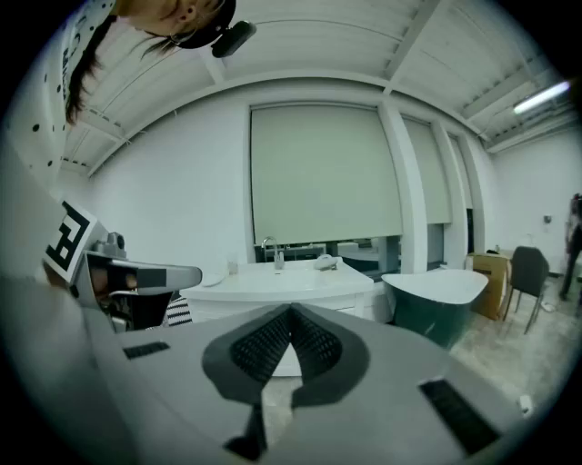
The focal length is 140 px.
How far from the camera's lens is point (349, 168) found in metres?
1.26

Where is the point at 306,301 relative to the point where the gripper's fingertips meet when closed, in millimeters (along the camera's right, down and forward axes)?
(68, 266, 491)

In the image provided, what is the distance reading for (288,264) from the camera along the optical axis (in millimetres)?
1074

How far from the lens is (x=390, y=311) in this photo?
1.08 m

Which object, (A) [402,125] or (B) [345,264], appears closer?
(B) [345,264]

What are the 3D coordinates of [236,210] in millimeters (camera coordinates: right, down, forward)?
(-469, -193, 1077)

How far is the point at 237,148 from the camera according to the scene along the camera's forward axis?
3.512ft

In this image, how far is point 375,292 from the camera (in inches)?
44.45

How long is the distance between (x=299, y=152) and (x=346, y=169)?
0.51 metres

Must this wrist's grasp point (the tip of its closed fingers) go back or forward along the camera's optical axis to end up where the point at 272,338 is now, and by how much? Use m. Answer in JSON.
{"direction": "back", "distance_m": 0.029}

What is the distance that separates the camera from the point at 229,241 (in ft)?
3.53

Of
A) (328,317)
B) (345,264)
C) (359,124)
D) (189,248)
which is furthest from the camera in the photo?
(359,124)

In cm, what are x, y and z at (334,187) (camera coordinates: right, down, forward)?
(39.2, -44.6, 126.1)

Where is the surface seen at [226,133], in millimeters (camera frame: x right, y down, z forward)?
(-640, -965, 1065)

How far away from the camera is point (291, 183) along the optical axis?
1.26 meters

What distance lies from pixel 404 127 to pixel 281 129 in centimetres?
143.2

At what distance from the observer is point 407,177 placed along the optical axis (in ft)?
3.64

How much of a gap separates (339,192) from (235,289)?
1.19 m

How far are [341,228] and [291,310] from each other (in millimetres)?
1261

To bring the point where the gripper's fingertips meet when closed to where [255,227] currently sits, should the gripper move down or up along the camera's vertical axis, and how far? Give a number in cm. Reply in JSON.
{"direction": "up", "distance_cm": 10.9}

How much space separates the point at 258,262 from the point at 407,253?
62.42 inches

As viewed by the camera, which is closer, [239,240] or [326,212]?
[239,240]

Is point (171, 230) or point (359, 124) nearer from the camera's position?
point (171, 230)

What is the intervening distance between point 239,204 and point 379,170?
1455 mm

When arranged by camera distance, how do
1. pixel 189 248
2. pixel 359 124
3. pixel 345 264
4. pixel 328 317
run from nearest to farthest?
pixel 328 317 → pixel 345 264 → pixel 189 248 → pixel 359 124

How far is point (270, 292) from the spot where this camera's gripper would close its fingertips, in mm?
538

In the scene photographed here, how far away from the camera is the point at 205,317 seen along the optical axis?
61.3 centimetres
